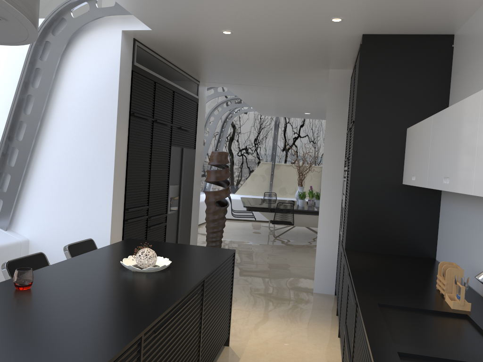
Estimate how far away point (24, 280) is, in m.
2.194
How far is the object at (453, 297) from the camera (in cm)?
244.6
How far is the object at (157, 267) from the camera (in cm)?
284.7
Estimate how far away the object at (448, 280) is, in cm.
268.4
